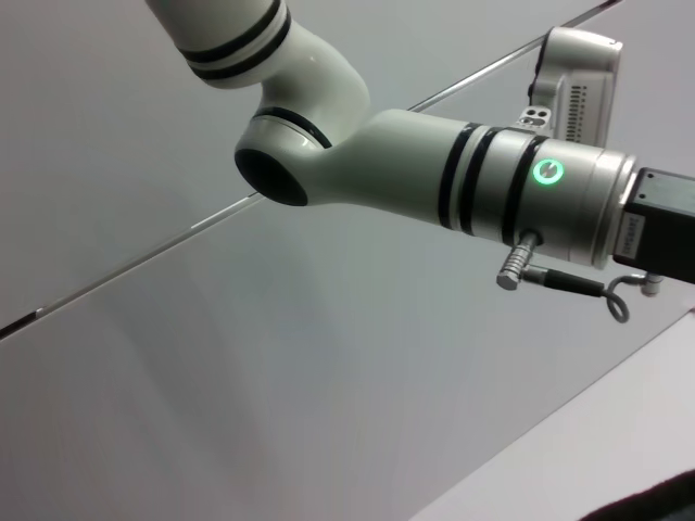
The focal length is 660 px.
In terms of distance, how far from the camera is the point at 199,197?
51.5 centimetres

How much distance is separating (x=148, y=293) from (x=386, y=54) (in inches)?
10.68

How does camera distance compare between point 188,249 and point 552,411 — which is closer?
point 188,249

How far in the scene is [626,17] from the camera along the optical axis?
24.70 inches

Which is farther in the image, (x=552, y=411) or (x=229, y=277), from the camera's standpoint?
(x=552, y=411)

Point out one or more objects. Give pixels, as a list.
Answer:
- green ring light (550, 170)

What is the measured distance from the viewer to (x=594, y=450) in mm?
686

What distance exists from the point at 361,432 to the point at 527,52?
0.396 metres

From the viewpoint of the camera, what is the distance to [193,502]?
23.01 inches

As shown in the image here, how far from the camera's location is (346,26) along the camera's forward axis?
1.667 feet

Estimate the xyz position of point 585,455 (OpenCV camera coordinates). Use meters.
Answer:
(0.238, 0.199, 0.684)

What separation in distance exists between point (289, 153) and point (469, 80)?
1.026 feet

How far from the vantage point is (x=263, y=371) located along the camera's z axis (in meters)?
0.592

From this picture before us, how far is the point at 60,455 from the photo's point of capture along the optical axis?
522 mm

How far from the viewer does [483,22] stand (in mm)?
564

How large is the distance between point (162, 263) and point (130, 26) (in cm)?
17.9

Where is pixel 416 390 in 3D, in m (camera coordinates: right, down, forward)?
(0.064, 0.133, 0.680)
